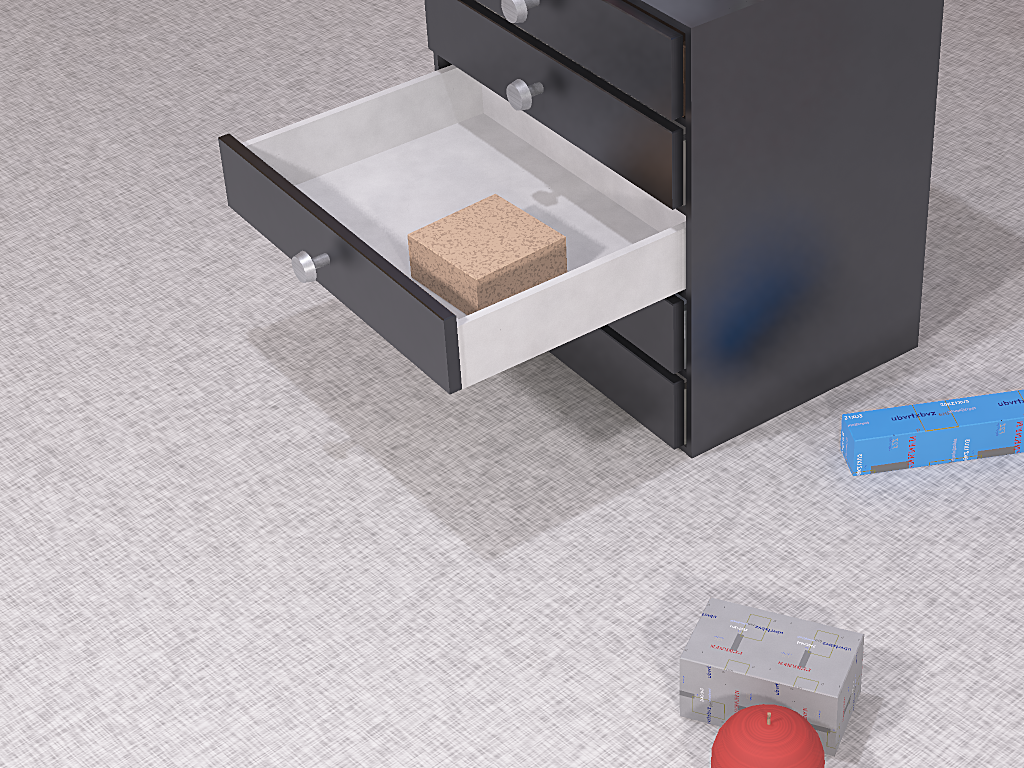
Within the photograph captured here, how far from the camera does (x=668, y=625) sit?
5.744 feet

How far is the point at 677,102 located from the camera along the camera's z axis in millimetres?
1715

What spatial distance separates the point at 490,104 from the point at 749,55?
40.7cm

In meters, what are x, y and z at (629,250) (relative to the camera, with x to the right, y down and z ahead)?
(0.097, -0.110, 1.770)

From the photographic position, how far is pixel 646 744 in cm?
164.5

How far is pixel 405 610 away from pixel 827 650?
14.30 inches

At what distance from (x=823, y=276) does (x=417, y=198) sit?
377 millimetres

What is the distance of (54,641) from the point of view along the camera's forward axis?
1773mm

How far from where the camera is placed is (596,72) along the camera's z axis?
1.79m

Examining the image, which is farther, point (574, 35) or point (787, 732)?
point (574, 35)

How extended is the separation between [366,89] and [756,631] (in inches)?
42.40

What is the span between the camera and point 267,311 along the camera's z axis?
7.048 feet

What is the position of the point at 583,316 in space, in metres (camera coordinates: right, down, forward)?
(0.059, -0.056, 1.772)

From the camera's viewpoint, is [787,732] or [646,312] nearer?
[787,732]

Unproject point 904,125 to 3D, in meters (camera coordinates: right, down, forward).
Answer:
(0.344, -0.227, 1.876)

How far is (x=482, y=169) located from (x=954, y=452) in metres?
0.51

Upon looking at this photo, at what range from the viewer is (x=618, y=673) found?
1.71 metres

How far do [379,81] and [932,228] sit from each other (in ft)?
2.29

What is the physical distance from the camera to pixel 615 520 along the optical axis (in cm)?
186.1

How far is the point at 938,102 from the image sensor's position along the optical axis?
2417mm
